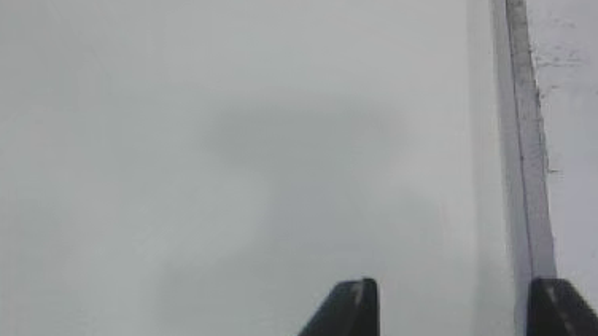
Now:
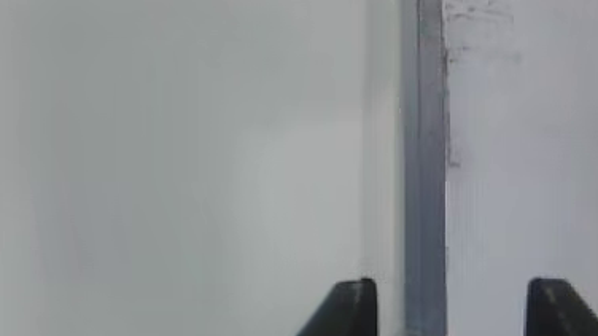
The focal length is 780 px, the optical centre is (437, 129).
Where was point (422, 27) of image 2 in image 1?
[516, 75]
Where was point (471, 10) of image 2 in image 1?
[556, 60]
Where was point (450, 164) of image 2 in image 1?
[549, 172]
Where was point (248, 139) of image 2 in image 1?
[380, 162]
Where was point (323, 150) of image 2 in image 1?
[441, 167]
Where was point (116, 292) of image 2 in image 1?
[280, 276]
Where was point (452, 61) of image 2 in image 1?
[543, 96]
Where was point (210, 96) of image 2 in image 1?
[349, 134]
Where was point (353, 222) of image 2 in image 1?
[470, 218]
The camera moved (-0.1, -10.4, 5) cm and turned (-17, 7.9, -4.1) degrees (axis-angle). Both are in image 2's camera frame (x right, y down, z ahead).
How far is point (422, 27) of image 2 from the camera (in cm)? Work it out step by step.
In image 1: (516, 75)
Lens distortion: small
With the camera's turn undone = (516, 75) rotated by (17, -7.9, 4.1) degrees = (422, -167)
Disparity in y = -167 - 27 = -194 px
Pixels from centre = -167 - 129 = -296 px
Depth = (focal length · move down - pixels from centre · move ahead) / disparity = (780 · (-10.4) - (-296) · 5) / (-194) = (-8112 - (-1480)) / (-194) = -6632 / (-194) = 34.2 cm
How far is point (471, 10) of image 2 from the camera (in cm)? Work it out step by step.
In image 1: (556, 60)
Lens distortion: small
With the camera's turn undone = (556, 60) rotated by (17, -7.9, 4.1) degrees = (465, -179)
Disparity in y = -179 - 10 = -189 px
Pixels from centre = -179 - 129 = -308 px
Depth = (focal length · move down - pixels from centre · move ahead) / disparity = (780 · (-10.4) - (-308) · 5) / (-189) = (-8112 - (-1540)) / (-189) = -6572 / (-189) = 34.8 cm
